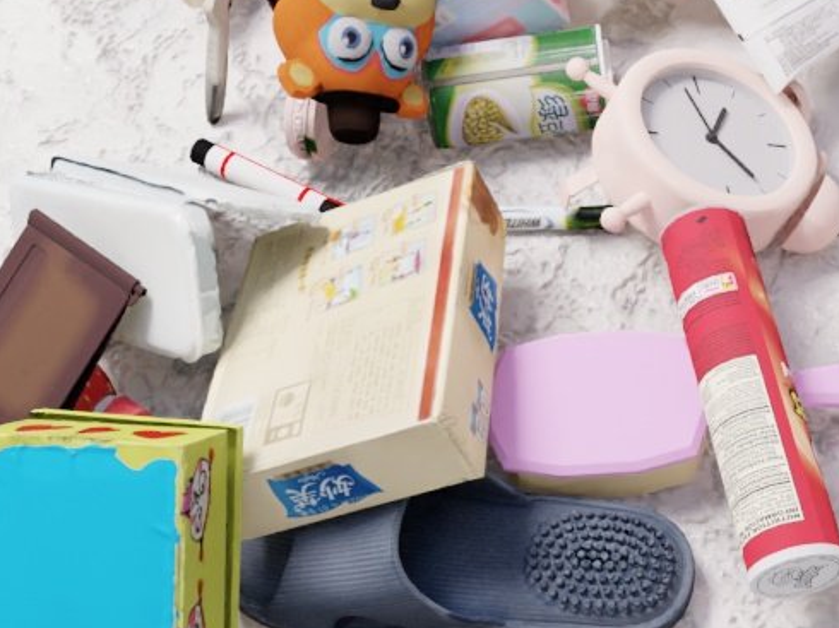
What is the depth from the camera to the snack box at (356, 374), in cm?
88.2
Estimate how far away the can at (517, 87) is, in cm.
102.4
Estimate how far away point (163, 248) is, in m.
0.900
